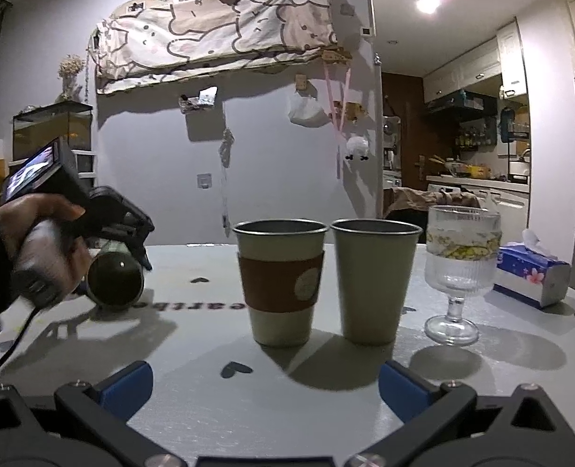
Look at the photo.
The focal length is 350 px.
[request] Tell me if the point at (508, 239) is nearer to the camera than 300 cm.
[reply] yes
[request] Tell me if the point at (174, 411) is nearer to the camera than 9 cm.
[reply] no
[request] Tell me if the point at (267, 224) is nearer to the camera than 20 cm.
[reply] no
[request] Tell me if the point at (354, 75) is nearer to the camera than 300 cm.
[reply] yes
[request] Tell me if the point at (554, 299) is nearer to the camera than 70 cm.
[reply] yes
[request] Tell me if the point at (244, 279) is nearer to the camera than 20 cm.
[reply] no
